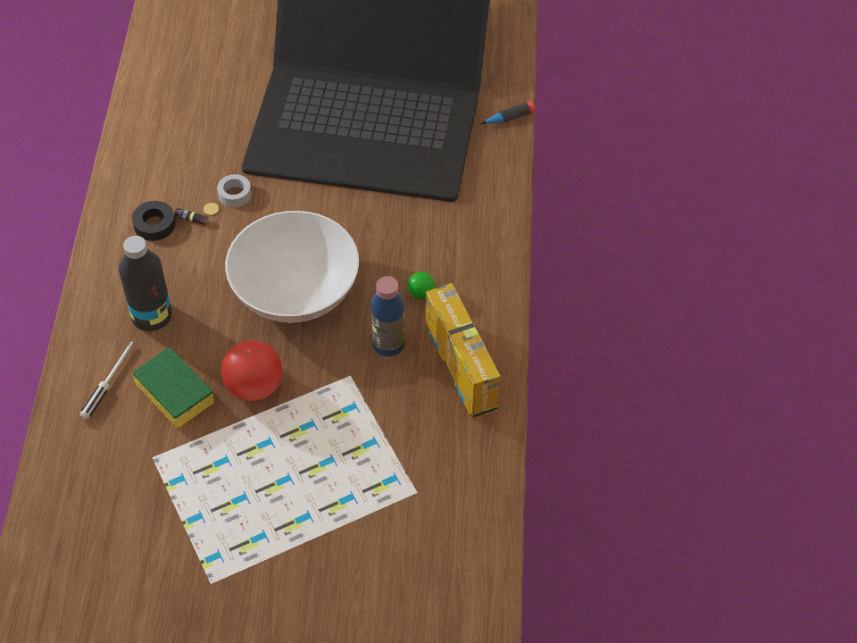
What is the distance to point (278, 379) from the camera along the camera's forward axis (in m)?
2.071

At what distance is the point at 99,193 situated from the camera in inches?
91.34

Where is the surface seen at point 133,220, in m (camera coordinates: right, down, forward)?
(-0.443, -0.152, 2.265)

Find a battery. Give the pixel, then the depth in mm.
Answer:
(191,216), 2278 mm

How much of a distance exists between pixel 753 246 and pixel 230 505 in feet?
5.181

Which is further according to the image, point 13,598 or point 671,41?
point 671,41

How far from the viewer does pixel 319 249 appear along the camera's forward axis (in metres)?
2.232

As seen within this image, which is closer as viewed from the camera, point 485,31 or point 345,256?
point 345,256

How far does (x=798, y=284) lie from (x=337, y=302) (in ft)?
4.439

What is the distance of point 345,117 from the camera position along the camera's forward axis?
239.8 cm

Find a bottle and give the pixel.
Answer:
[387, 318]

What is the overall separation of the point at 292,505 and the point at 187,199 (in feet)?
1.847

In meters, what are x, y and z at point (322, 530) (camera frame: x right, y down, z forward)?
(-0.139, 0.274, 1.986)

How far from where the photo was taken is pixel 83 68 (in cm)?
349.0

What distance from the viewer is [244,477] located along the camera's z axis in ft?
6.664

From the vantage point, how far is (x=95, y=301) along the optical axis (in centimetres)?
220.0

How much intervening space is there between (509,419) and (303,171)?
53.6 cm

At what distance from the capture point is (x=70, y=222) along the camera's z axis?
3223mm

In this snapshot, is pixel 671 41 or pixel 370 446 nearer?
pixel 370 446
